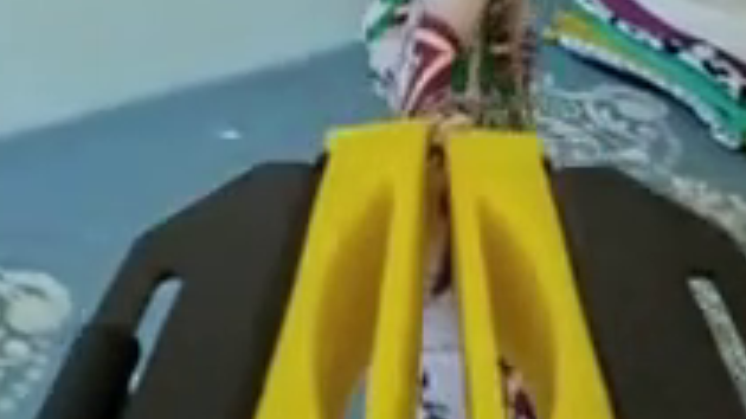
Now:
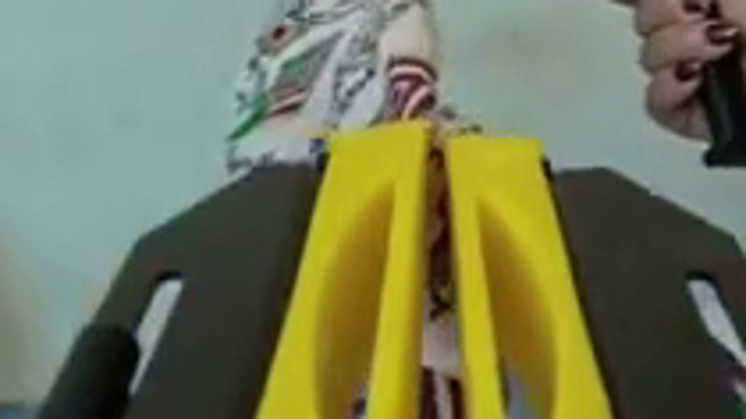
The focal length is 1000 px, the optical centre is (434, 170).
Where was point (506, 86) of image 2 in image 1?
out of view
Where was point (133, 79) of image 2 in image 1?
out of view
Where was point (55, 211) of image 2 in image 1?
out of view
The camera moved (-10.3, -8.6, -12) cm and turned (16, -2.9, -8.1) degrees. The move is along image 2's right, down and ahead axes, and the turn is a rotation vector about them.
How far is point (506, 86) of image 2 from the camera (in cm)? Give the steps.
In image 1: out of view, so can't triangulate
Depth by eye ≈ 137.6 cm
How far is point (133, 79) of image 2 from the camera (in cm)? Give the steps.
In image 1: out of view, so can't triangulate
Depth by eye ≈ 117.5 cm
